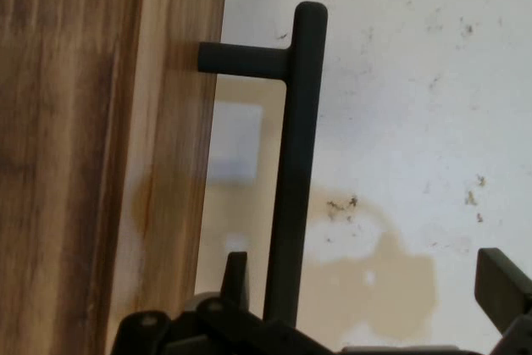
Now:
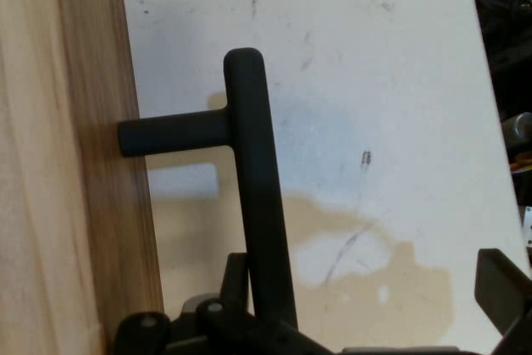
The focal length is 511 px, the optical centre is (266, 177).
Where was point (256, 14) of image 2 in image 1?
out of view
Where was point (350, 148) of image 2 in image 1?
out of view
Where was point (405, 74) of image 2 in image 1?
out of view
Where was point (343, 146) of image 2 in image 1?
out of view
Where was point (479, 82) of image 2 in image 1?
out of view
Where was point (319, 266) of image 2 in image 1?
out of view
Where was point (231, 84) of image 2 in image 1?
moved
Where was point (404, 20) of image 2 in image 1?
out of view
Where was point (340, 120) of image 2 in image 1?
out of view
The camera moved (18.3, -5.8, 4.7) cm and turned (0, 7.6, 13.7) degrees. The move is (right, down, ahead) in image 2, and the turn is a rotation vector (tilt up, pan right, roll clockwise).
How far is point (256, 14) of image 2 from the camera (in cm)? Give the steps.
Same point in image 1: out of view, so can't triangulate
Depth: about 25.7 cm
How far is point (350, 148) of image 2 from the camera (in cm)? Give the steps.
Same point in image 1: out of view, so can't triangulate
Depth: about 25.8 cm
